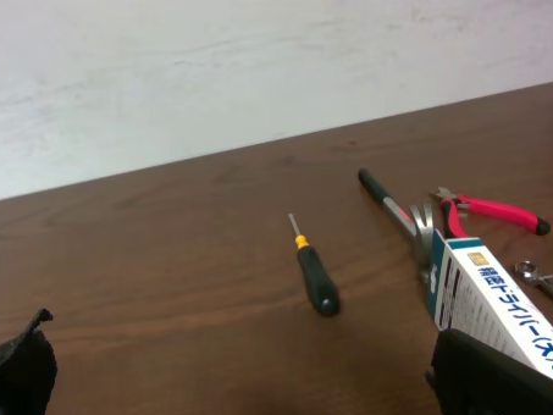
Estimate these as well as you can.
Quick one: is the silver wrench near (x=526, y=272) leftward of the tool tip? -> No.
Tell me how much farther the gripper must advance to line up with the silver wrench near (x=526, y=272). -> 0.190 m.
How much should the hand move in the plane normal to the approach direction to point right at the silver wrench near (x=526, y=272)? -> 0.222 m right, 0.094 m down.
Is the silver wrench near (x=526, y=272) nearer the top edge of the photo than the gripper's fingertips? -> Yes.
